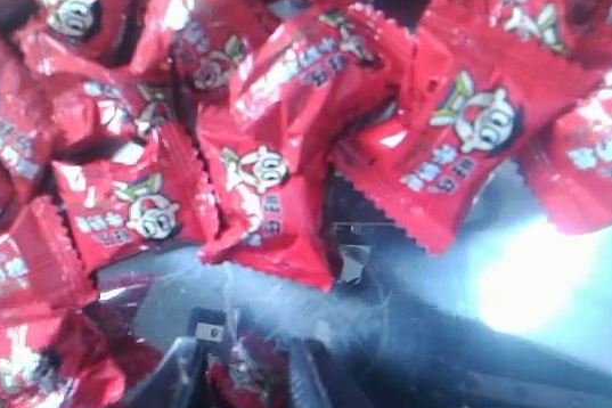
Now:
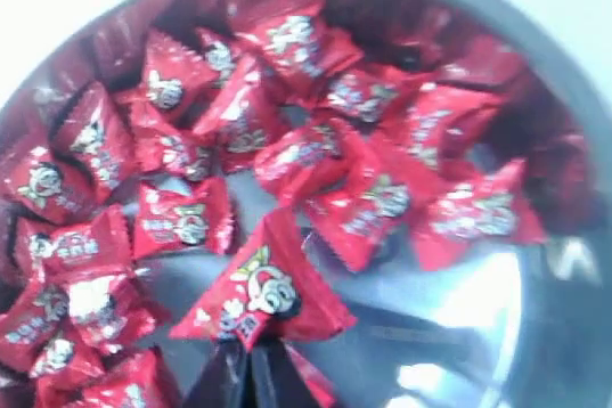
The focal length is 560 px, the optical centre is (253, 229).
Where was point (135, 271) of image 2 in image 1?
[94, 292]
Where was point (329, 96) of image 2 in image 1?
out of view
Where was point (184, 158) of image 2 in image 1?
[126, 109]
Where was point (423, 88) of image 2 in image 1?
out of view
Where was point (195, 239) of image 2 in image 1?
[165, 231]
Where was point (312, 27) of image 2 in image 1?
out of view
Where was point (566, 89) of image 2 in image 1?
out of view
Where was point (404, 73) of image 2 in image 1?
out of view
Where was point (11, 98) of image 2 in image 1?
out of view
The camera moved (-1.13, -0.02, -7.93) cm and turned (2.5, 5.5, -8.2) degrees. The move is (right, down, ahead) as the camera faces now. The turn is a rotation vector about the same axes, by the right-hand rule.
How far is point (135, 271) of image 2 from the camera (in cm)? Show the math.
Match in image 1: (94, 292)
Lens distortion: small
With the camera's turn undone = (94, 292) rotated by (-2.5, -5.5, 8.2) degrees = (24, 291)
Disparity in x = 24 − 135 = -111 px
Pixels from centre = 24 − 253 = -229 px
Depth = (focal length × move right − pixels from centre × move ahead) ÷ disparity = (560 × (-1.13) − (-229) × (-7.93)) ÷ (-111) = (-632.8 − 1815.97) ÷ (-111) = -2448.77 ÷ (-111) = 22.1 cm
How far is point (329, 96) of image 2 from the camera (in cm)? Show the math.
Match in image 1: out of view, so can't triangulate
Depth ≈ 19.5 cm
